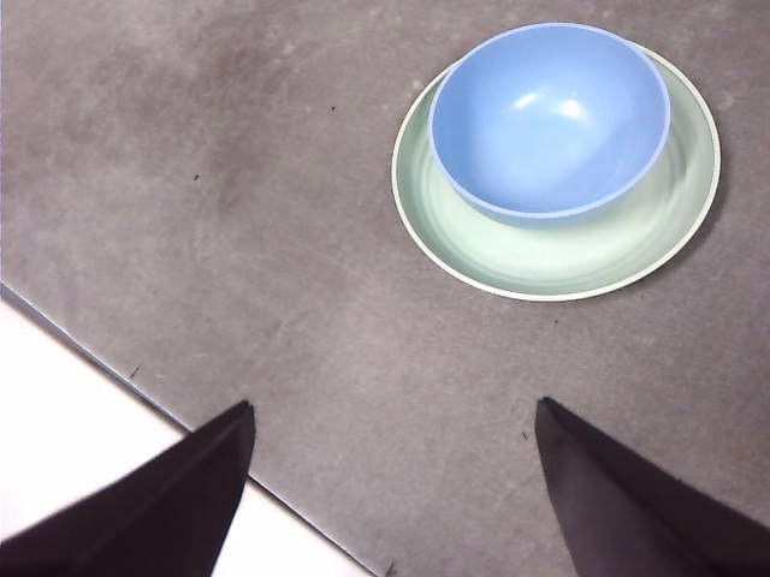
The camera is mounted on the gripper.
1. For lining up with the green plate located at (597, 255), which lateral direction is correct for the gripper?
Right.
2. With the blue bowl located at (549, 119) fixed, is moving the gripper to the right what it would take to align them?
Yes.
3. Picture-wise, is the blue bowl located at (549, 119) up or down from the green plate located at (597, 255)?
Up.
